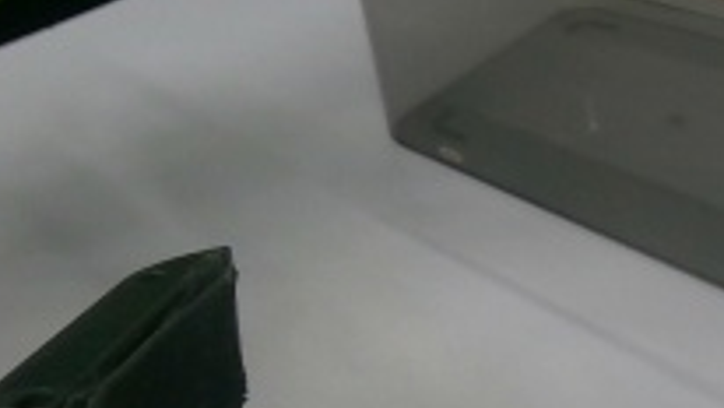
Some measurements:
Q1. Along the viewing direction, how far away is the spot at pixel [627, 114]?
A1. about 240 millimetres

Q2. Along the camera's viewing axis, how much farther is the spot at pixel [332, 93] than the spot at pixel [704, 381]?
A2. about 184 millimetres

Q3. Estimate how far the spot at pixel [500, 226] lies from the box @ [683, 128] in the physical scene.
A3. about 91 millimetres

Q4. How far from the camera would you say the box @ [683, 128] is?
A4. about 226 millimetres

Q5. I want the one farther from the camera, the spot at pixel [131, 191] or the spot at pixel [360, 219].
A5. the spot at pixel [131, 191]

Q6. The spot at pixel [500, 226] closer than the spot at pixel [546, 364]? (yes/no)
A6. no

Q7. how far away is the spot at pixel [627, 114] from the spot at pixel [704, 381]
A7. about 89 millimetres

